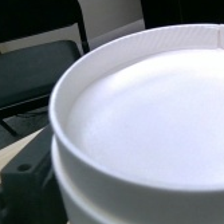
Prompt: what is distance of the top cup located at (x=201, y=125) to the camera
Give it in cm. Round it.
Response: 7 cm.

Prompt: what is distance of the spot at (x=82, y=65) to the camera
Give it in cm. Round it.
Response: 9 cm.

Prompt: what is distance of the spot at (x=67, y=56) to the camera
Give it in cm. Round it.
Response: 114 cm.

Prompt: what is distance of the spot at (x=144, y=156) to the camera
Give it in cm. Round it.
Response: 7 cm.

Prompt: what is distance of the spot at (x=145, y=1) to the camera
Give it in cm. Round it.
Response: 136 cm.

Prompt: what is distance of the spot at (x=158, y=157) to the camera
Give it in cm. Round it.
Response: 7 cm.

